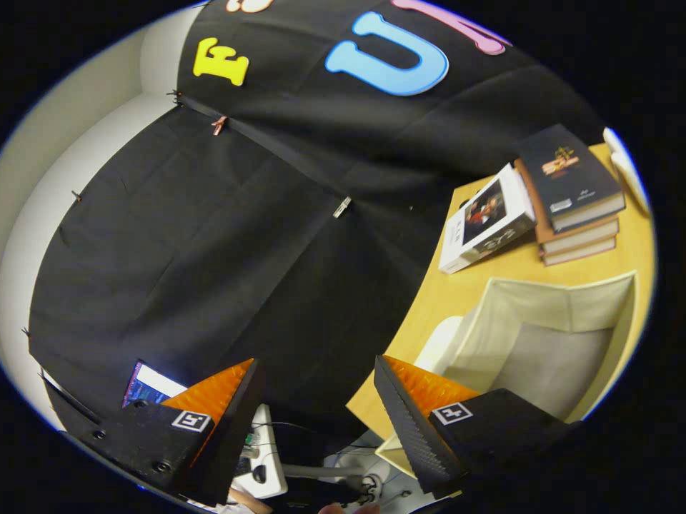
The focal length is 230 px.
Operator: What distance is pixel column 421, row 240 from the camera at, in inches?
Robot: about 41.5 in
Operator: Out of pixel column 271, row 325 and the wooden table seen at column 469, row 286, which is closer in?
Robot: the wooden table seen at column 469, row 286
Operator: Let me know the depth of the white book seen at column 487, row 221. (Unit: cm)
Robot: about 41.3 cm
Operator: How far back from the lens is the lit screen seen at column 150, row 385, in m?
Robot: about 0.469 m
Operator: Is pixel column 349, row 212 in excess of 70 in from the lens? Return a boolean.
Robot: false
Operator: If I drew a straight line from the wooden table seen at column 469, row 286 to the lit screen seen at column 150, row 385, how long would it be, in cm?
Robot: about 102.7 cm
